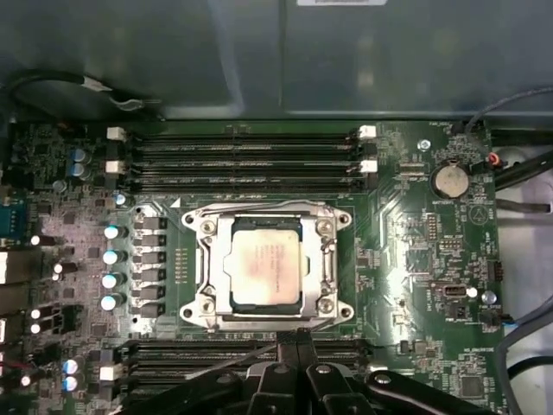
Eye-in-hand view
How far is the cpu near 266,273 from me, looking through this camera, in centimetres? The depth is 20 cm.
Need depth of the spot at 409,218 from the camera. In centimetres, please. Maybe 21 cm.
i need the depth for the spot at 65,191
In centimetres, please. 21 cm or so.
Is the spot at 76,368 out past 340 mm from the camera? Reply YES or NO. NO
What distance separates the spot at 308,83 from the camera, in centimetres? It's roughly 17 cm from the lens.
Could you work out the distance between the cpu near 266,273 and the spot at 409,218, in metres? roughly 0.09 m
